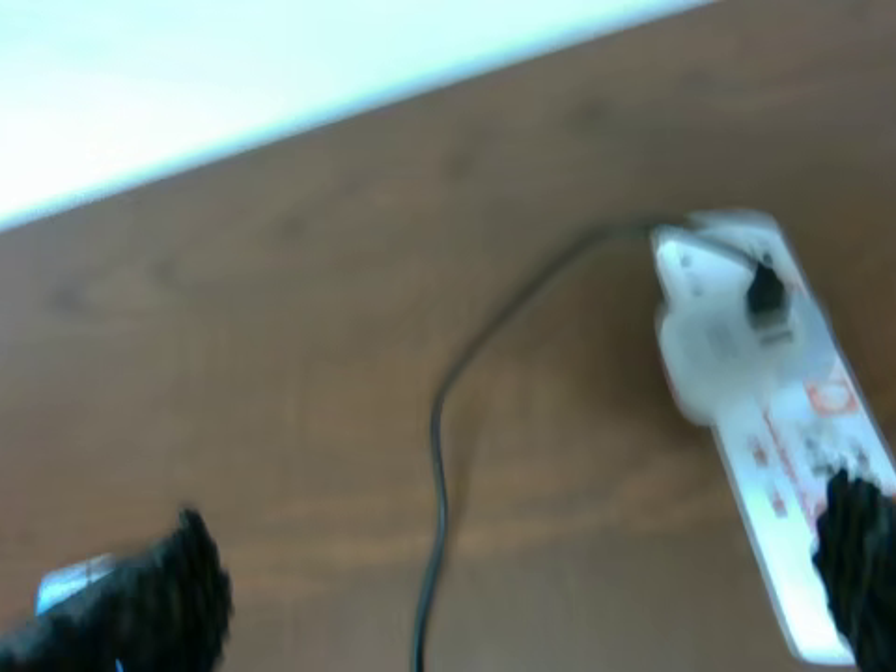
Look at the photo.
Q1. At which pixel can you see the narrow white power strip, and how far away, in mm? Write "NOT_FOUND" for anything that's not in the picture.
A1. column 766, row 430, 270 mm

